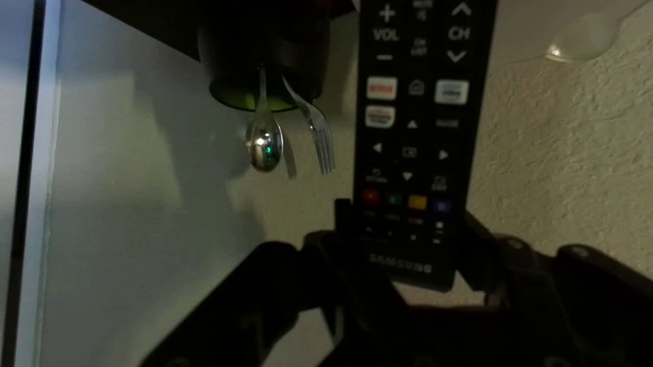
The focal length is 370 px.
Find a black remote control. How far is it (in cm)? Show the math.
Location: (425, 36)
Edges: (356, 135), (474, 145)
Apparent span = √((474 − 356)² + (145 − 135)²) = 118 px
Real span ≈ 4.1 cm
Distance = focal length × real span / apparent span = 370 × 4.1 / 118 = 12.9 cm
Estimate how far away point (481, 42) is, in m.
0.117
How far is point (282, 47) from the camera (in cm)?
25.3
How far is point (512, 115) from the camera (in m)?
0.292
